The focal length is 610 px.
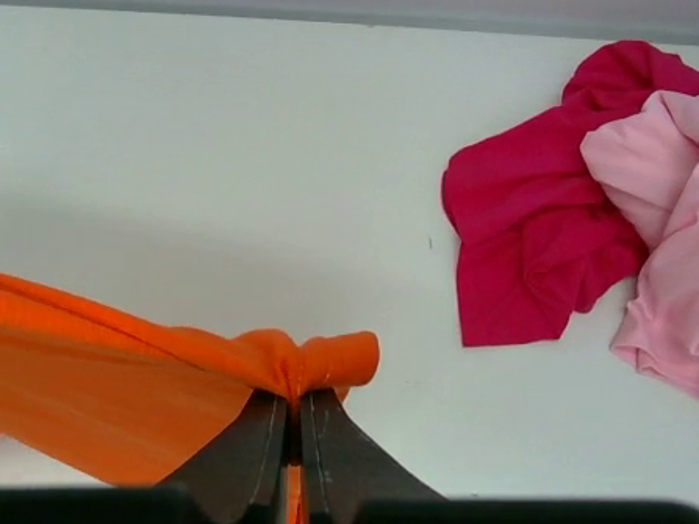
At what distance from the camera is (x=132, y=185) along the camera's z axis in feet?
2.202

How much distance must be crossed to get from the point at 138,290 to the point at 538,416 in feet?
1.320

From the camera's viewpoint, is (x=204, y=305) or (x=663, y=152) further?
(x=204, y=305)

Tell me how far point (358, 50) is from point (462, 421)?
0.446 metres

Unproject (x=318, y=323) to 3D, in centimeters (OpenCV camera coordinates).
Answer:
(-3.1, 5.9, 58.4)

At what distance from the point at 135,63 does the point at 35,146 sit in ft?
0.525

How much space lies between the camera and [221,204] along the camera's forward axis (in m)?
0.651

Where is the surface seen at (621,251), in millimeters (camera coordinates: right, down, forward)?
(245, -9, 573)

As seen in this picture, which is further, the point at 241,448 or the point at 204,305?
the point at 204,305

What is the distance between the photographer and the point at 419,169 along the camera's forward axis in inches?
25.86

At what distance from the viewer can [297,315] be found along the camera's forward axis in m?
0.589

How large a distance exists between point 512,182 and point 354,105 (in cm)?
20.5

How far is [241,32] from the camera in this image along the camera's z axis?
0.765m

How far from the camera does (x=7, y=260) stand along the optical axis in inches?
25.14

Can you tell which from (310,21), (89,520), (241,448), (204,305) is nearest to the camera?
(89,520)

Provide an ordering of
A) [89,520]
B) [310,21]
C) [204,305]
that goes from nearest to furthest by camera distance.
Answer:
[89,520] → [204,305] → [310,21]

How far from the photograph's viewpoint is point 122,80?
0.743 metres

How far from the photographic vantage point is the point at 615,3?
0.714m

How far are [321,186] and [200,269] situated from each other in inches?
6.06

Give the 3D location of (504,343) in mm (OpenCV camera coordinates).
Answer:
(139, 75, 562)

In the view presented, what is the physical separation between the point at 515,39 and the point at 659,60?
0.168 metres

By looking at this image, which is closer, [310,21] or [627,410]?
[627,410]

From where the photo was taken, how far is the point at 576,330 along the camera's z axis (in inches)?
22.36
